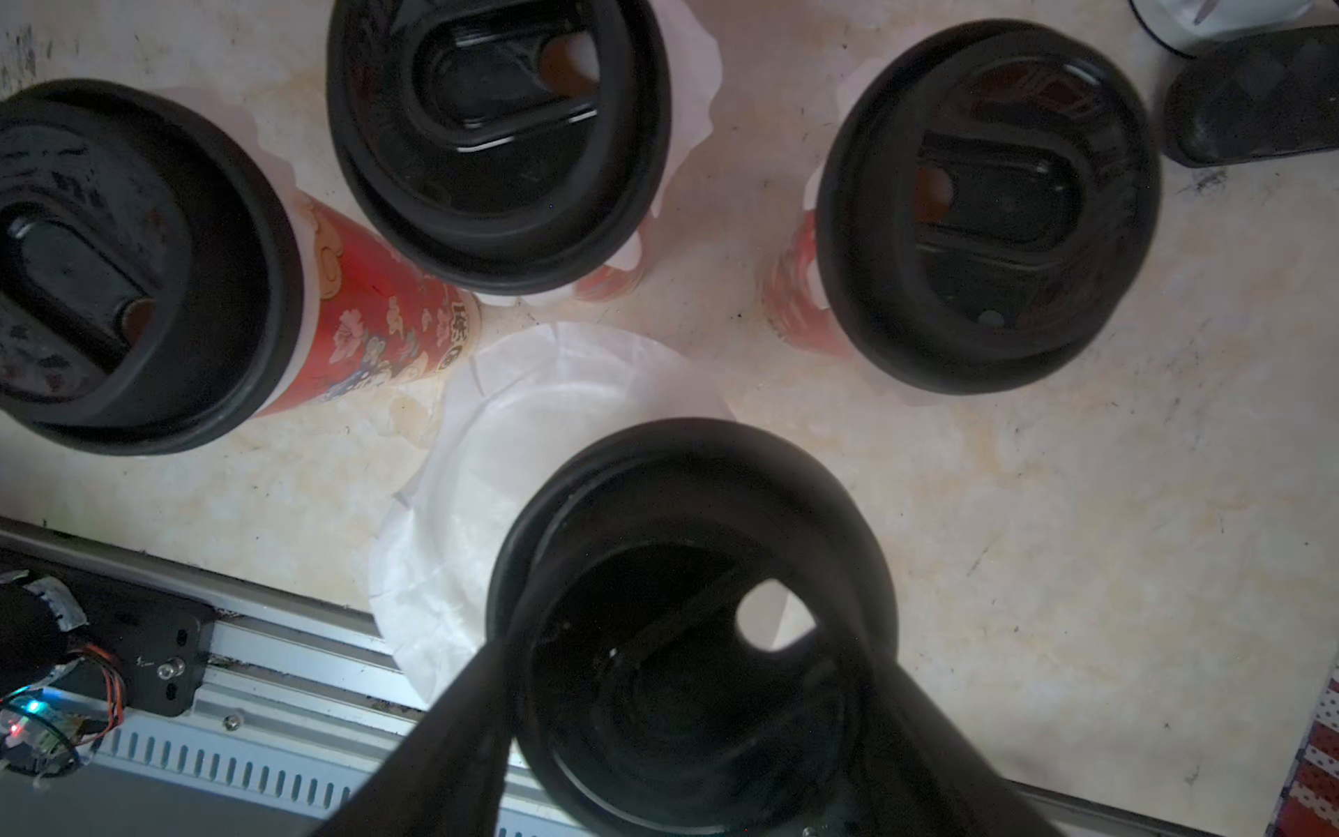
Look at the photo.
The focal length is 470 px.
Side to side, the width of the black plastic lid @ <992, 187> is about 81 mm.
